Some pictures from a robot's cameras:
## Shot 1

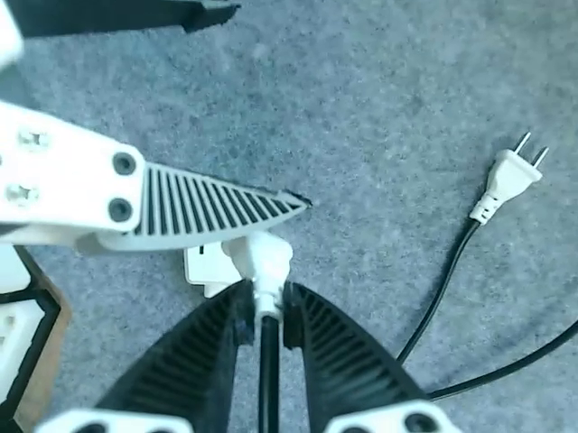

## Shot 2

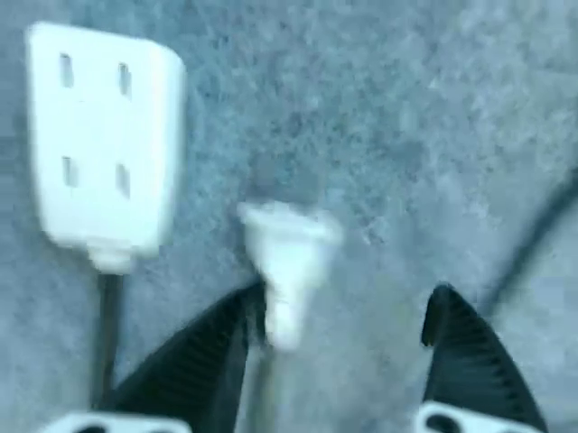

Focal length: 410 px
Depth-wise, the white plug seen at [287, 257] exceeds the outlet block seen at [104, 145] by 2.4 cm.
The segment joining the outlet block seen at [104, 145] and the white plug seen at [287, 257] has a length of 5.2 cm.
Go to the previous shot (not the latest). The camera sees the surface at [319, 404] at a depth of 8.3 cm.
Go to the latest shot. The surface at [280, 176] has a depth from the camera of 10.6 cm.
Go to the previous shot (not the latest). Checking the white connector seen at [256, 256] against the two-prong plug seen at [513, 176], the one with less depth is the white connector.
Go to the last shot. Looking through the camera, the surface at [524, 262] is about 11.7 cm away.
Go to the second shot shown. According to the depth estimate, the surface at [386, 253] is 11.3 cm from the camera.
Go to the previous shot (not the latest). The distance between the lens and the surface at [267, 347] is 11.6 cm.
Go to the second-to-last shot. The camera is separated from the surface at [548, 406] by 21.2 cm.
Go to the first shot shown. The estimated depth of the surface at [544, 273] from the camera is 21.8 cm.
